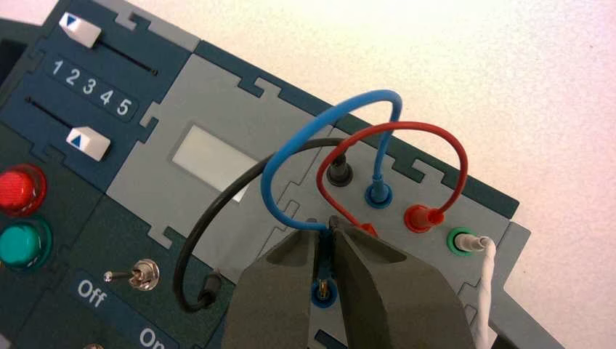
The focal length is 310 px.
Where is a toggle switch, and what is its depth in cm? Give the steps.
Position in the image: (141, 275)
Endpoints: (104, 275), (160, 275)
Size in pixels = 160 - 104 = 56 px
Real size ≈ 2.7 cm
Distance = focal length · real size / size in pixels = 310 · 2.7 / 56 = 14.9 cm
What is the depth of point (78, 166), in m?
0.186
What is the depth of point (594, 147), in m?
0.228
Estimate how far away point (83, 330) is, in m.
0.171
